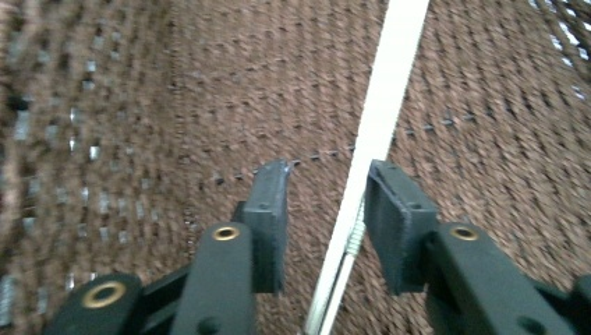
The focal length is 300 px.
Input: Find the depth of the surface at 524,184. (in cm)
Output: It's 16.9 cm away.
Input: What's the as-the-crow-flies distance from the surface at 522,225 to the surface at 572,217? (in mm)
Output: Around 26 mm.
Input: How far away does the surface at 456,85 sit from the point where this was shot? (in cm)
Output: I'd say 19.2 cm.
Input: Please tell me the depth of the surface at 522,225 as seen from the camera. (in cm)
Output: Approximately 16.3 cm.
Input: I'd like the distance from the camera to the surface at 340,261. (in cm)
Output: It's roughly 10.6 cm from the lens.
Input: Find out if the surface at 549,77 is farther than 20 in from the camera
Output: no
